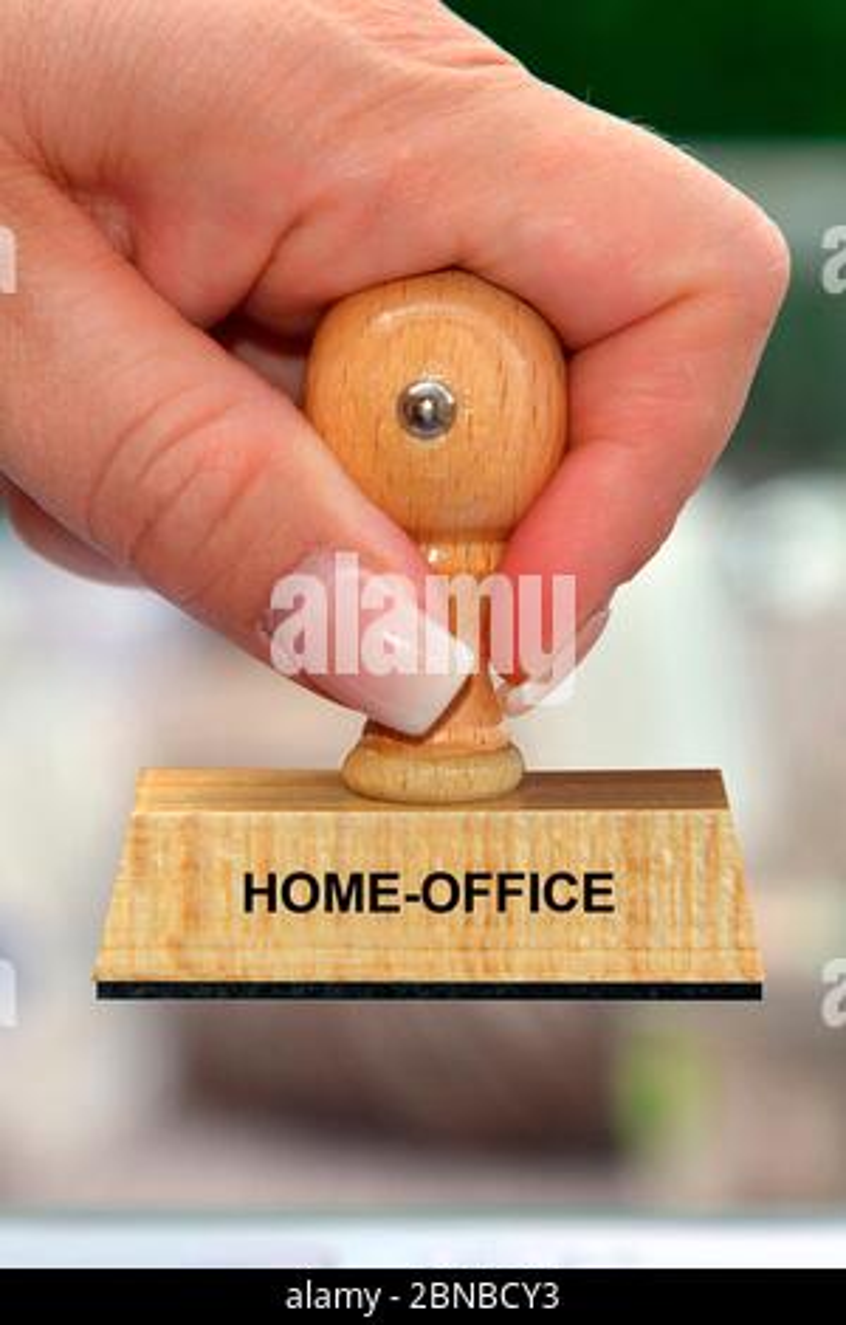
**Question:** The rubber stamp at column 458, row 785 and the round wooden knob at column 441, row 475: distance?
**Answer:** 0.035 m

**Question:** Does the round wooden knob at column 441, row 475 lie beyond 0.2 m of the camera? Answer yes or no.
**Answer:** yes

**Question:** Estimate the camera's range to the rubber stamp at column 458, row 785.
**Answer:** 0.366 m

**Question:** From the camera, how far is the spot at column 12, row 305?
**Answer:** 0.351 m

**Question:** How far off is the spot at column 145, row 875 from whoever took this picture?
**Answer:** 0.361 m

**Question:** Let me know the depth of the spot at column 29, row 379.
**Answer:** 0.352 m

